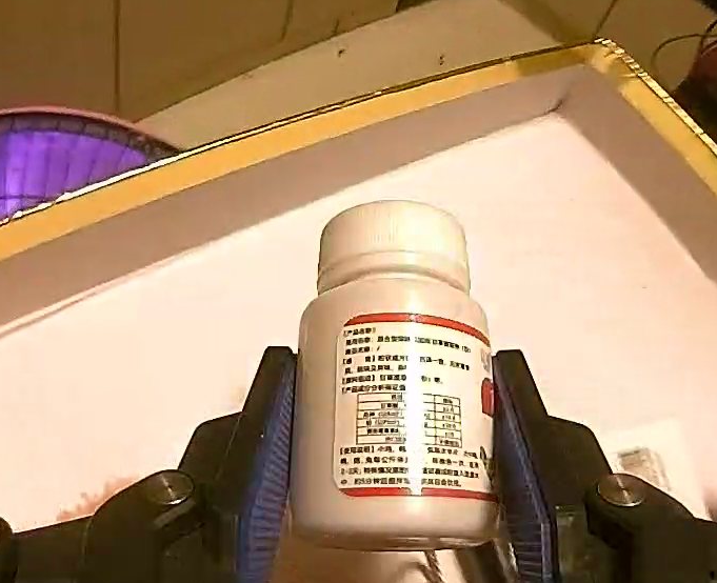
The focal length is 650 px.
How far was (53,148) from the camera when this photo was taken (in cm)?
38.9

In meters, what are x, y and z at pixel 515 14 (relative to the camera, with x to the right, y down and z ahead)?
(0.427, -0.753, 1.625)

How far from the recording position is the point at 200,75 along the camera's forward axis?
44.54 inches

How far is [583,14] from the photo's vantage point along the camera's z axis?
59.69 inches

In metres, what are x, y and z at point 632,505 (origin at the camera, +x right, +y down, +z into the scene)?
(0.034, 0.028, 0.074)

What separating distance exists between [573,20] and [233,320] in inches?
65.22

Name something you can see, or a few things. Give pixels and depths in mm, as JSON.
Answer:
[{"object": "white pill bottle", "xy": [399, 391], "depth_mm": 100}]

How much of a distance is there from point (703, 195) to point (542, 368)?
10.5 cm

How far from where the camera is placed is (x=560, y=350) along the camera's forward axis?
20.8 cm

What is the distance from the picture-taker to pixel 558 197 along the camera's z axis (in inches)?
9.54

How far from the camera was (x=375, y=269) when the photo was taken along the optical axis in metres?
0.112

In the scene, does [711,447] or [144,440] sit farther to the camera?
[711,447]

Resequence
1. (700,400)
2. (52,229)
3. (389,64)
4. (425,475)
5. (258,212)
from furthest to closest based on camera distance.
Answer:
(389,64), (700,400), (258,212), (52,229), (425,475)

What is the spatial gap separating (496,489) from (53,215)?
0.117 metres

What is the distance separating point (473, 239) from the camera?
0.219 meters

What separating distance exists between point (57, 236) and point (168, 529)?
0.309ft

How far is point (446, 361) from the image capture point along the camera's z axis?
0.341 feet

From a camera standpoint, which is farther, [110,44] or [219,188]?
[110,44]
